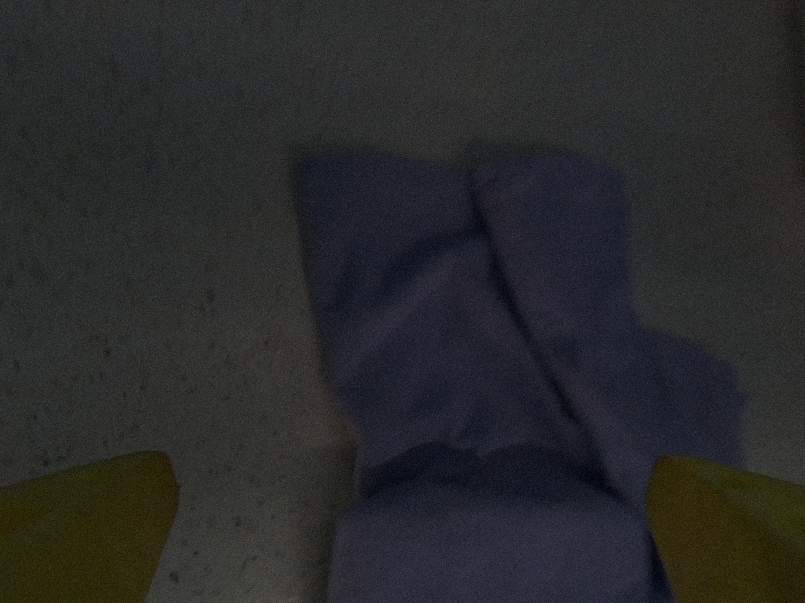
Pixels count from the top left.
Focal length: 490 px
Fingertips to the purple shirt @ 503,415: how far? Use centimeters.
15.4 centimeters.
